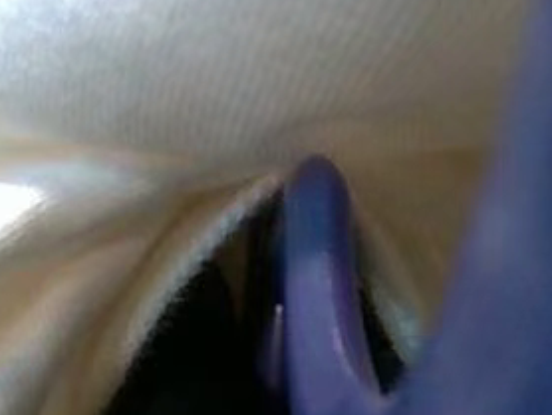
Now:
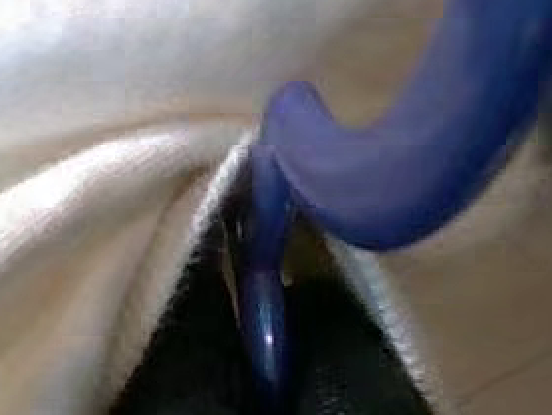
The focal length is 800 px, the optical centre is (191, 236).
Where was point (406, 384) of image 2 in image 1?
on the gripper
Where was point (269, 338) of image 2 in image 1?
moved
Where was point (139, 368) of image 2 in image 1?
on the gripper
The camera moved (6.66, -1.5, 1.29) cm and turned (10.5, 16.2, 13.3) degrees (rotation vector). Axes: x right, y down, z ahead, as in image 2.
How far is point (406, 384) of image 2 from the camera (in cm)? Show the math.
In image 1: it moves with the camera, so can't triangulate
Depth ≈ 7.2 cm
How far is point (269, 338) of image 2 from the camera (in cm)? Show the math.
In image 1: it moved, so can't triangulate
Depth ≈ 7.3 cm
